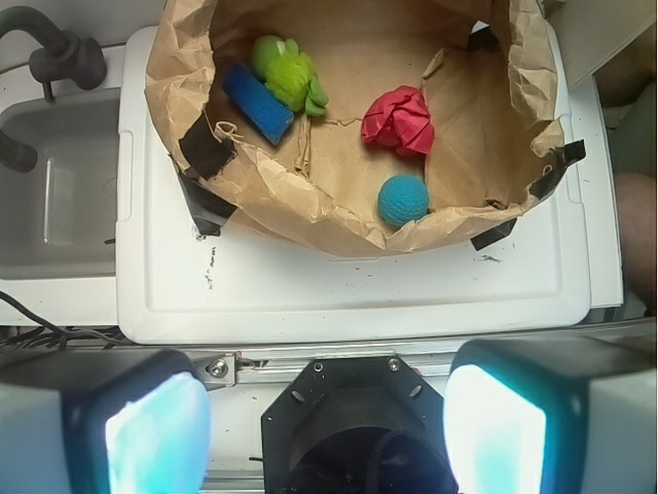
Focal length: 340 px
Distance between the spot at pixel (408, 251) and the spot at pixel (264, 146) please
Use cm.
From the spot at pixel (408, 251) to the spot at pixel (264, 146) it is 17.4 cm.
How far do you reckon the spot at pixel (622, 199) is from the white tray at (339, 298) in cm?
The white tray at (339, 298) lies at a distance from the spot at pixel (622, 199) of about 30.1 cm.
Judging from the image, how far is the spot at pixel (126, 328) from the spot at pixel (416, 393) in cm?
The estimated distance from the spot at pixel (416, 393) to the spot at pixel (126, 328) is 24.5 cm.
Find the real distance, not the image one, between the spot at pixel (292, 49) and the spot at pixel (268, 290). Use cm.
The spot at pixel (292, 49) and the spot at pixel (268, 290) are 19.2 cm apart.
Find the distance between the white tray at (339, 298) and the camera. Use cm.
The z-distance from the camera to the white tray at (339, 298) is 28.2 cm.
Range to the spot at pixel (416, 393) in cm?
The z-distance from the camera to the spot at pixel (416, 393) is 26.3 cm.
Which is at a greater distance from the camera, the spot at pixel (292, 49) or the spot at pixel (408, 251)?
In terms of distance to the camera, between the spot at pixel (292, 49) and the spot at pixel (408, 251) the larger belongs to the spot at pixel (292, 49).
